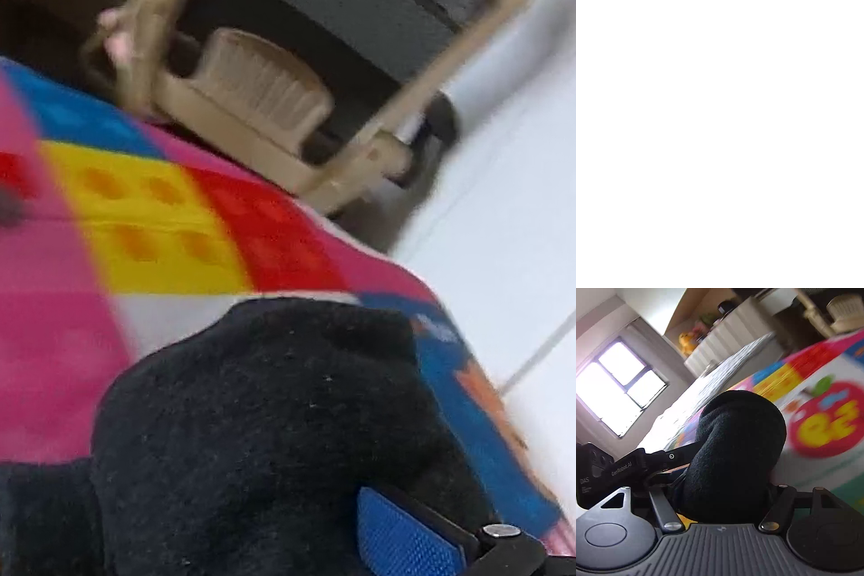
Could you figure out which of the black fleece garment at (251, 483) and the surface at (14, 13) is farther away?
the surface at (14, 13)

Depth to the beige office chair at (324, 2), please.
~37.7 inches

Compute the depth of the surface at (108, 79) in camera coordinates.
~38.1 inches

Find the distance between the beige office chair at (324, 2) and the black fleece garment at (251, 483).
~37.0 inches

What's the depth to the surface at (170, 158)?
~15.7 inches

